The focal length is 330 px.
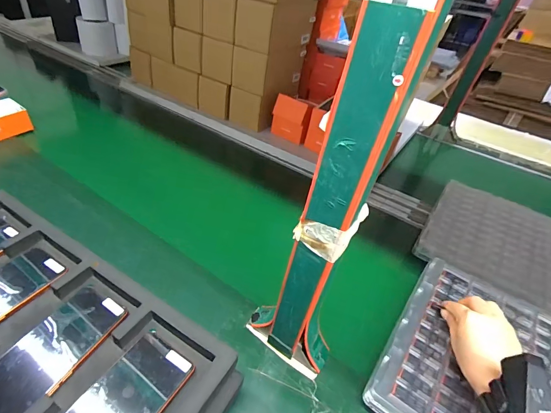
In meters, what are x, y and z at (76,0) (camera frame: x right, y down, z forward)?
(-0.764, -0.783, 1.222)

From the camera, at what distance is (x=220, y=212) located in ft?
4.052

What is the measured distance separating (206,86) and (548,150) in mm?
1313

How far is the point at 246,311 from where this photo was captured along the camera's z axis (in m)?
0.504

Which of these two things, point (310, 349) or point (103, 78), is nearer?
point (310, 349)

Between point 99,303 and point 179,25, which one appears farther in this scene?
point 179,25

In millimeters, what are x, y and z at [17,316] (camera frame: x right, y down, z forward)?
(-326, 140, 370)

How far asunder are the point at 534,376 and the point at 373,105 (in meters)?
0.318

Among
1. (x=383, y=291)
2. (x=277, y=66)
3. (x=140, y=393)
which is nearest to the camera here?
(x=140, y=393)

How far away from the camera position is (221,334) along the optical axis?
46.6 centimetres

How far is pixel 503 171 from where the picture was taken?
45.12 inches

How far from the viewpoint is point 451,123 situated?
1132 millimetres

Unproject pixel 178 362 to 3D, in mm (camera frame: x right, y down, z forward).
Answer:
(-112, 179, 351)

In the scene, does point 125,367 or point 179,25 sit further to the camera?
point 179,25

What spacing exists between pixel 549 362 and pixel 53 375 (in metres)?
0.643

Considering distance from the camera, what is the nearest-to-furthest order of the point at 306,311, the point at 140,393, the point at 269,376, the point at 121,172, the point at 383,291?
1. the point at 140,393
2. the point at 306,311
3. the point at 269,376
4. the point at 383,291
5. the point at 121,172

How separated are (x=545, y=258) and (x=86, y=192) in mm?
949

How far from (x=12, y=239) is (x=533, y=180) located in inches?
54.89

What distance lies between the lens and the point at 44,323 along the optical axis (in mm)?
358

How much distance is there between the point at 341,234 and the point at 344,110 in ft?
0.368

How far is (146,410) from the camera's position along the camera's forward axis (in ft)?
1.006

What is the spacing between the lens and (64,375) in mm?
323

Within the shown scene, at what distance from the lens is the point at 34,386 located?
0.304 m
